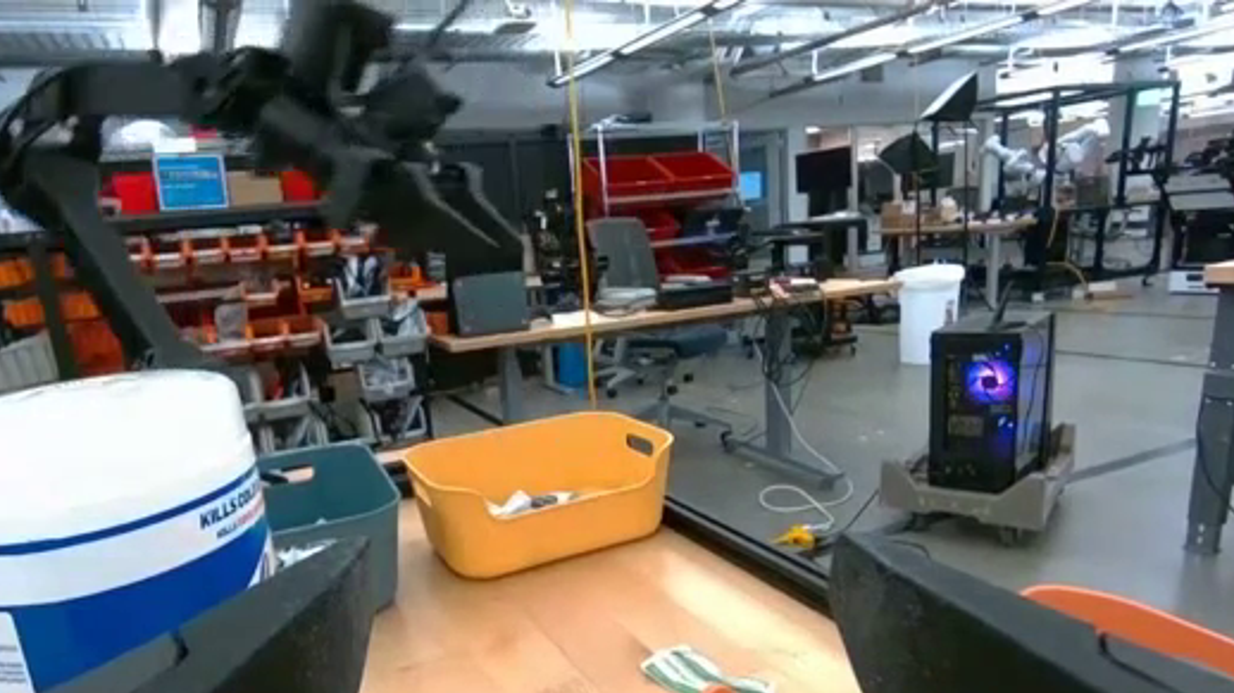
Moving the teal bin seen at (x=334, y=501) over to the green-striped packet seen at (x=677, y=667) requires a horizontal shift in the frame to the right.
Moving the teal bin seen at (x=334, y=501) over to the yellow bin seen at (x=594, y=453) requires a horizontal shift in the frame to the right.
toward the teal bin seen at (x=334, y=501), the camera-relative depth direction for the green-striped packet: farther
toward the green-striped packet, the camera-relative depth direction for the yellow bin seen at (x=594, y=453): closer
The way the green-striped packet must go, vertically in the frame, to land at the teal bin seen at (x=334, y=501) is up.
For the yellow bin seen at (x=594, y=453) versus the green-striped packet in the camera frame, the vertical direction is up.
